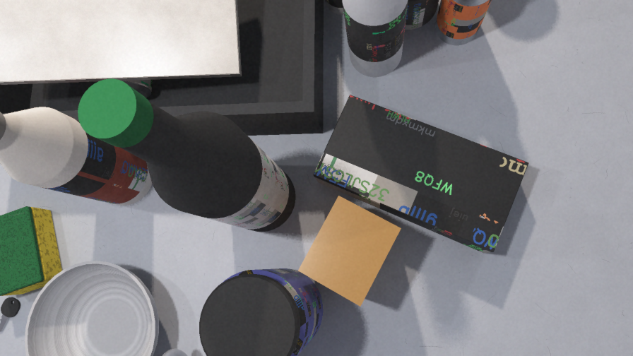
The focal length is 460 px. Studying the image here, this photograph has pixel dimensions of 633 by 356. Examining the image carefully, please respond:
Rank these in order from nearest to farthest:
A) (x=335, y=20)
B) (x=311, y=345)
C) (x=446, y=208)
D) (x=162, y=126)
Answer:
(x=162, y=126) → (x=446, y=208) → (x=311, y=345) → (x=335, y=20)

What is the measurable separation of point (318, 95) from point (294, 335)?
9.91 inches

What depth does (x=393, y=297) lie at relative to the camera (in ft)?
1.551

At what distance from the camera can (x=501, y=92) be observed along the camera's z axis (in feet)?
1.633

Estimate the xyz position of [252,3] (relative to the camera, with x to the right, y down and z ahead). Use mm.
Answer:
(-78, -212, 555)

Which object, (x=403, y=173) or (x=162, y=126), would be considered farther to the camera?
(x=403, y=173)

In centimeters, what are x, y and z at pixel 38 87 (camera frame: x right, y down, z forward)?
(-34.9, -11.3, 57.3)

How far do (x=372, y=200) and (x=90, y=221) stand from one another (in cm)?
33.1

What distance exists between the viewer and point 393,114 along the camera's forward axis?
0.463 metres

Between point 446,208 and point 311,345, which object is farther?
point 311,345

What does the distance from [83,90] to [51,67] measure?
0.294ft

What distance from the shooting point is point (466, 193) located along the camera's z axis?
439 millimetres

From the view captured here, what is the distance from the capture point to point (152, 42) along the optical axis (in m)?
0.480

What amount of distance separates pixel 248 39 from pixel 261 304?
1.088 ft

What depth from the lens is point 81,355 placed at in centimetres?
49.6

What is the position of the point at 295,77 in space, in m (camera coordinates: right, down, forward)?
(-0.024, -0.117, 0.530)

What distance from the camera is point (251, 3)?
555 millimetres

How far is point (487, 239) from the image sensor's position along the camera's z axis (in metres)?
0.429

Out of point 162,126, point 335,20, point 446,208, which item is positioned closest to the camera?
point 162,126

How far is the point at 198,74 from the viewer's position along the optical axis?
0.486 m

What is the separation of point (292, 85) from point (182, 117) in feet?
0.832

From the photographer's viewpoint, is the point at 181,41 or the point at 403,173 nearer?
the point at 403,173

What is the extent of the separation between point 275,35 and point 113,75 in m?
0.187
